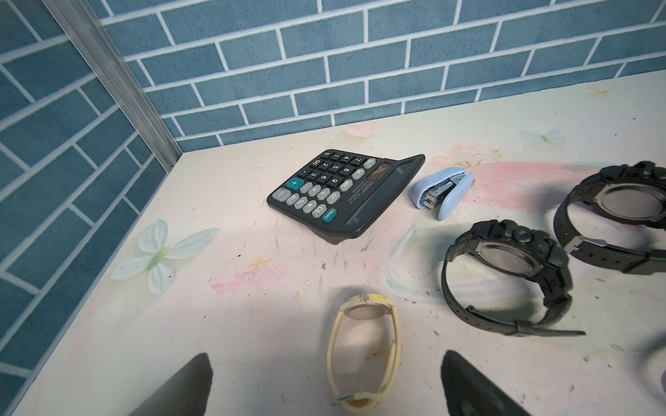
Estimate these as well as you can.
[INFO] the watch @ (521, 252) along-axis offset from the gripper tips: 6.7 cm.
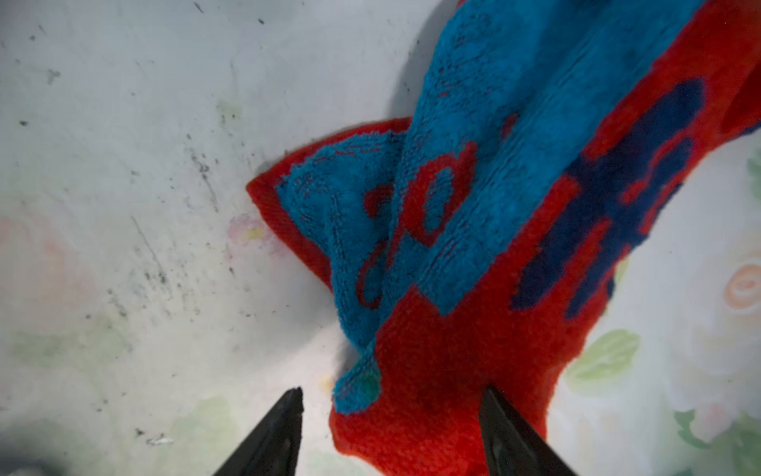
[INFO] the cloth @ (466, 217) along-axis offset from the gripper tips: 1.5 cm.
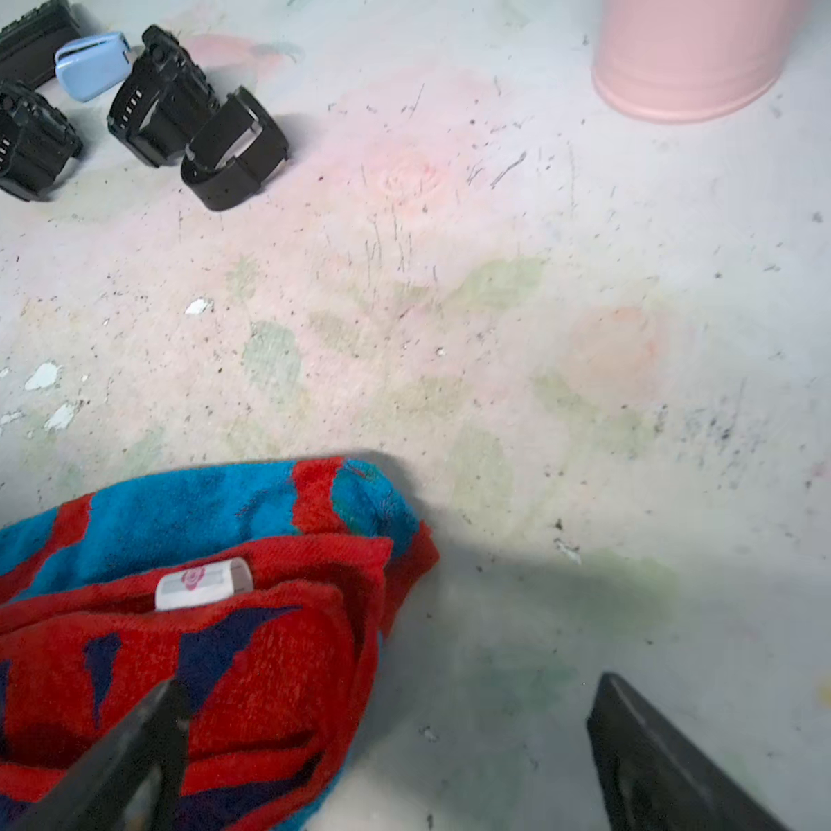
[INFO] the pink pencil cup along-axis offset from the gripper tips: 20.8 cm.
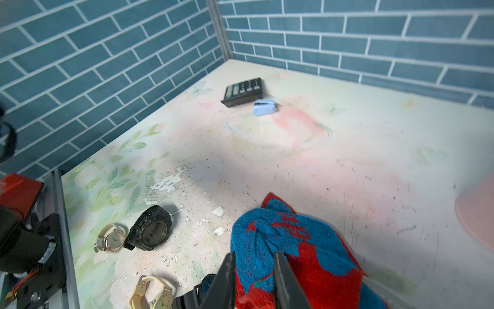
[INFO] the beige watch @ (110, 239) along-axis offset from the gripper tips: 15.8 cm.
